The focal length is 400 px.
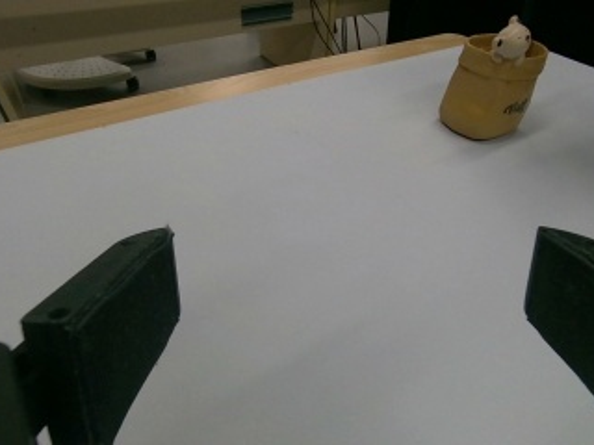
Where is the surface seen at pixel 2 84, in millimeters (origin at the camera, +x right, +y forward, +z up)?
(-864, 1205, 407)

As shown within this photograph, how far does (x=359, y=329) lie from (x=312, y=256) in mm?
60

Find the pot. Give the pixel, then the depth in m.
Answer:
(489, 88), 0.346 m

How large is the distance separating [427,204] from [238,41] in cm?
227.2

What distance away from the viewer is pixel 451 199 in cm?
31.0

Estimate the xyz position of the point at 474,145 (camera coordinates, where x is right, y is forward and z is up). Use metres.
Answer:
(0.166, 0.370, 0.072)

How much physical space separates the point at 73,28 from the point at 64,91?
67.9 cm

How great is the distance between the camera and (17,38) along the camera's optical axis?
1158 mm

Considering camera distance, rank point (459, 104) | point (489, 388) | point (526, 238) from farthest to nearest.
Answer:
1. point (459, 104)
2. point (526, 238)
3. point (489, 388)

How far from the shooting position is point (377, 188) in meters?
0.32

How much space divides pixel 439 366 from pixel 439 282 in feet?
0.19

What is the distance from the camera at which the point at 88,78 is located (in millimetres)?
1662

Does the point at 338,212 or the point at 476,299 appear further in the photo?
the point at 338,212

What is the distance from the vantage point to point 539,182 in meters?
0.33

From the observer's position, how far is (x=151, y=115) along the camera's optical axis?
15.69 inches

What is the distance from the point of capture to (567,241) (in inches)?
3.19

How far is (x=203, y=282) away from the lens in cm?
24.7

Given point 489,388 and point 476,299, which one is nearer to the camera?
point 489,388
